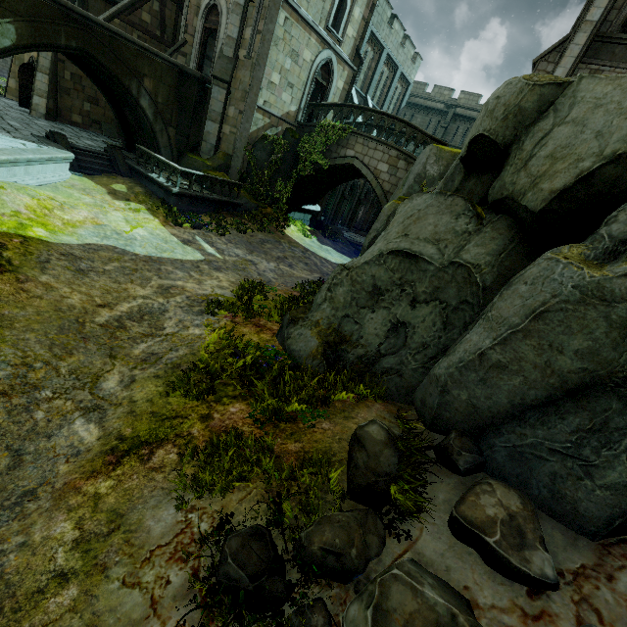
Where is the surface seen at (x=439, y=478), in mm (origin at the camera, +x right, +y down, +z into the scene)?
(1478, 1939, 3682)

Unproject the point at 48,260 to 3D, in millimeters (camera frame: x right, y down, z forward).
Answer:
(-6353, -1280, 7516)

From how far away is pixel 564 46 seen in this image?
13812mm

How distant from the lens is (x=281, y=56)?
16.1 meters

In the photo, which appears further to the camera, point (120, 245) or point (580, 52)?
point (580, 52)

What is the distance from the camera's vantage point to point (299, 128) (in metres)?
19.1

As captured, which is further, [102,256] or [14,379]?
[102,256]

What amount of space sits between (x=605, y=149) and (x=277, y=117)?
690 inches

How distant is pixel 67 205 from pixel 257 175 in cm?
984

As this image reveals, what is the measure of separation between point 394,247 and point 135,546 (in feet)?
20.3

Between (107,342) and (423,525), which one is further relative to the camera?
(107,342)

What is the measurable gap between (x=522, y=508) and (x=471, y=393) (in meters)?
1.19

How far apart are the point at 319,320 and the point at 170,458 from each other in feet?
12.8

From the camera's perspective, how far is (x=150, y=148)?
679 inches

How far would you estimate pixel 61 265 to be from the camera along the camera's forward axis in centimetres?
766

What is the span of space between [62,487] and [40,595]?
129cm

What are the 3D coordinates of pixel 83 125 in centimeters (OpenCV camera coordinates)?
(-1442, -1177, 1967)

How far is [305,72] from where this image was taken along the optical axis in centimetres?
1773

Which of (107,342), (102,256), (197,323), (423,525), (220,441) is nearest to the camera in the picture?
(423,525)

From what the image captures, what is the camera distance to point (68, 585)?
9.69ft

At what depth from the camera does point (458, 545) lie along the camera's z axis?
3.01m

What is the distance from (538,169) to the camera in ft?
15.6

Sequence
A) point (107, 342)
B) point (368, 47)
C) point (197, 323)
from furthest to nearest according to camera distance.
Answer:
point (368, 47) → point (197, 323) → point (107, 342)
